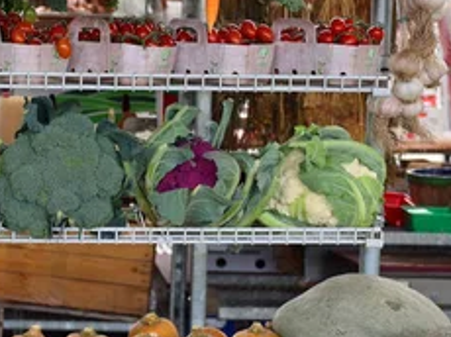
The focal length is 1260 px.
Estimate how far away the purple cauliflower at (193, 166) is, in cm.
314.3
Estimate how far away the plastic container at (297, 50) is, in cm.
322.7
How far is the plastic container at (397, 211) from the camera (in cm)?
591.0
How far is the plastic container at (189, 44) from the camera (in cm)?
326.4
